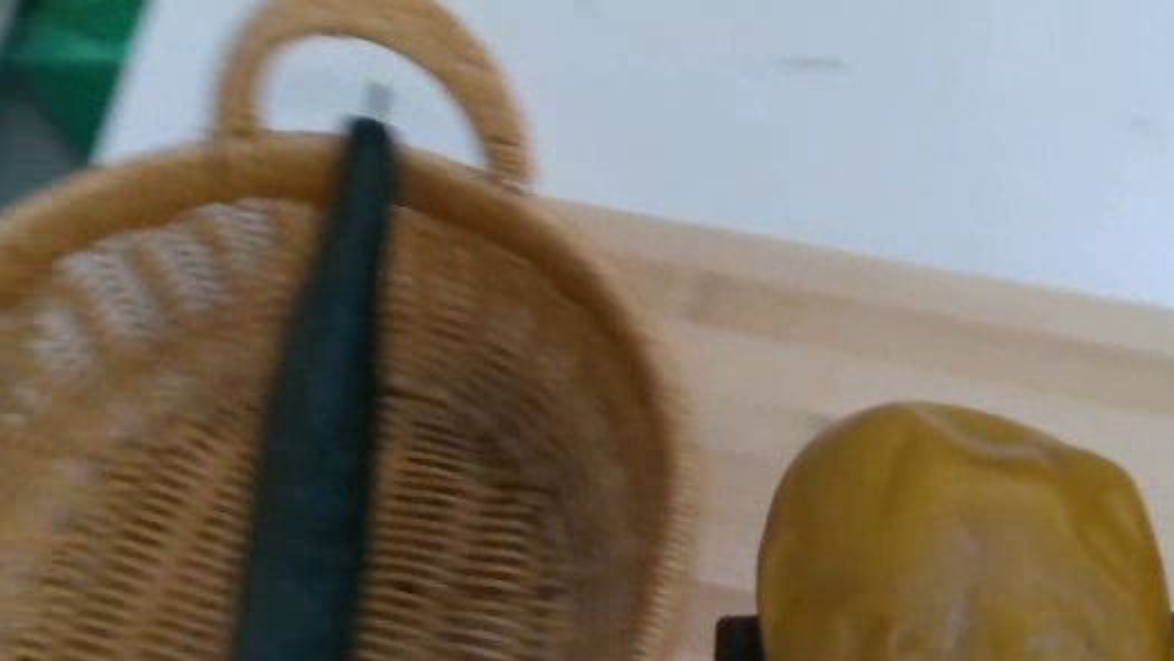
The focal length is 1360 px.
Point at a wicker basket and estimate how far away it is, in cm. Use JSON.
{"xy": [509, 495], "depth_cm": 44.4}
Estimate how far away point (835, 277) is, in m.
0.489
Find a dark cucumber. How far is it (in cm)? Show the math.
Position in the image: (297, 585)
Opposite edges: (244, 551), (362, 569)
Size in the image = sqrt((362 - 244)**2 + (569 - 551)**2) = 119 px
True size ~ 3.2 cm
Distance = focal length * true size / size in the image = 1360 * 3.2 / 119 = 36.6 cm
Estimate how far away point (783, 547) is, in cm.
17.0
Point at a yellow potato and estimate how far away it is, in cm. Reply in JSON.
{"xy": [965, 644], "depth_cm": 15.0}
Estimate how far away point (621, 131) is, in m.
0.538
